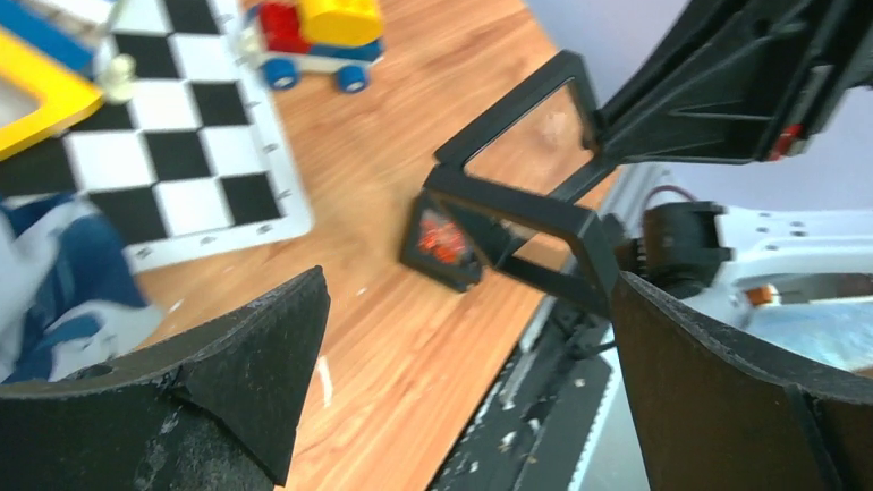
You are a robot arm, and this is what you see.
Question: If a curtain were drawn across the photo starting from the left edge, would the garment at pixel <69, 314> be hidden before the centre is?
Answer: yes

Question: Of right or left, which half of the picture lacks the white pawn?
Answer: right

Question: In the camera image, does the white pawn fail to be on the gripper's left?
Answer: no

